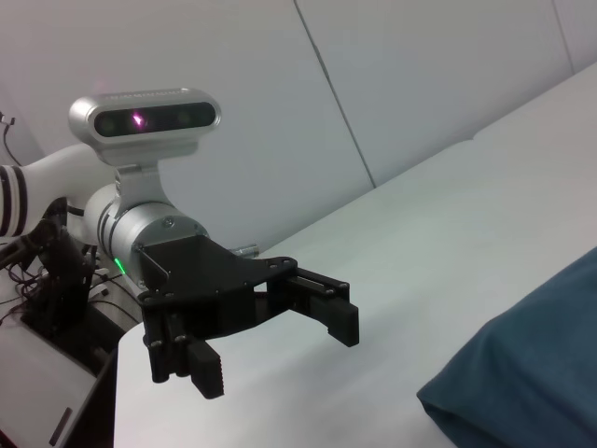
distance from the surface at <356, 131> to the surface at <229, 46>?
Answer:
The real-world distance between the surface at <356, 131> and the surface at <229, 46> is approximately 23 cm.
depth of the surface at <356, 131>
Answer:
From where the picture was taken, the surface at <356, 131> is about 87 cm away.
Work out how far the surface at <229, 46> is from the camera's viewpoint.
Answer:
The camera sees the surface at <229, 46> at a depth of 78 cm.
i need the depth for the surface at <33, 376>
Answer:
In this image, the depth of the surface at <33, 376> is roughly 179 cm.
